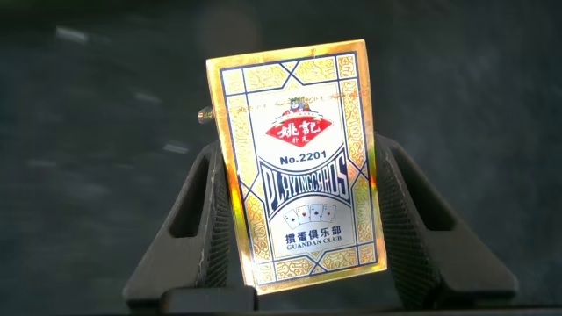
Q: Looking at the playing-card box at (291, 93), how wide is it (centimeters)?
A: Close to 5.3 centimeters.
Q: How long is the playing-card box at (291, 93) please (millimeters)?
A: Roughly 86 millimeters.
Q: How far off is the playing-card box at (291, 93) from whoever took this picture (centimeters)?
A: 9.8 centimeters.
